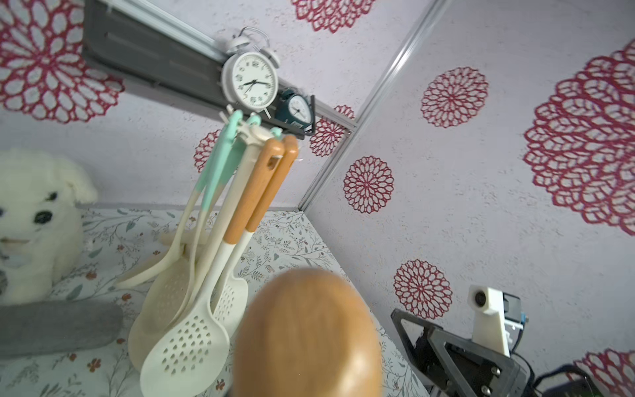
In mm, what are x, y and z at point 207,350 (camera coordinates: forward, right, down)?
(312, -133, 203)

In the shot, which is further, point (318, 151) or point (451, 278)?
point (318, 151)

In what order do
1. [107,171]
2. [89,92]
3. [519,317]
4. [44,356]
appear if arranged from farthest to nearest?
[107,171], [89,92], [44,356], [519,317]

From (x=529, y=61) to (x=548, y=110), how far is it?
12.8 cm

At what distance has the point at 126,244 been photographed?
485 mm

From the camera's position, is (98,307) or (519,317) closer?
(519,317)

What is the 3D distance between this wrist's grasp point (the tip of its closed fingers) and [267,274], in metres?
0.561

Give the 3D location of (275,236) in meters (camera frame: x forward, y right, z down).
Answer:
(0.768, -0.090, 0.129)

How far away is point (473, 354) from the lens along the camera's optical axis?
0.242 metres

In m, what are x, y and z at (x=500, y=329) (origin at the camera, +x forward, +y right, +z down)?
(0.247, 0.222, 0.139)

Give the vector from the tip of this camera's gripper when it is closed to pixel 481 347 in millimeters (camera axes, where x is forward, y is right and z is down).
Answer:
(142, 193, 101)

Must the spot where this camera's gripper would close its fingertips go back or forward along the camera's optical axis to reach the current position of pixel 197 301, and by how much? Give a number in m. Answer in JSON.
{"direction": "forward", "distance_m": 0.193}

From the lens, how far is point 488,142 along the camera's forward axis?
1.989 feet

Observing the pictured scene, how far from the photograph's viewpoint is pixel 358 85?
74.5 centimetres

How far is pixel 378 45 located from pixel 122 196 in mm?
828

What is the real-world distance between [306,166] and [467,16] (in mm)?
650

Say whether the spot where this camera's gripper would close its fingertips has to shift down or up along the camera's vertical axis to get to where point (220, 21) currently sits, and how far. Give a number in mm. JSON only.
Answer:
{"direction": "up", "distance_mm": 372}

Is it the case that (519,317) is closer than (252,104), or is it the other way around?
(519,317)

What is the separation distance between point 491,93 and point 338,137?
0.465 m

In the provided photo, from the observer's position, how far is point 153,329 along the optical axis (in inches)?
12.22

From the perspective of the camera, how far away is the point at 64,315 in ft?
1.086

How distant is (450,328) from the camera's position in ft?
2.168

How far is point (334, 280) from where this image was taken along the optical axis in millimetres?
69

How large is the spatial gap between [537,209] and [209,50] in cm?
81.6

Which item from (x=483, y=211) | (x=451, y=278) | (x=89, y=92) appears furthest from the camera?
(x=451, y=278)

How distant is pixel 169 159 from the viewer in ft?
1.874

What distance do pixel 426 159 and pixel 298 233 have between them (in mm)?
504
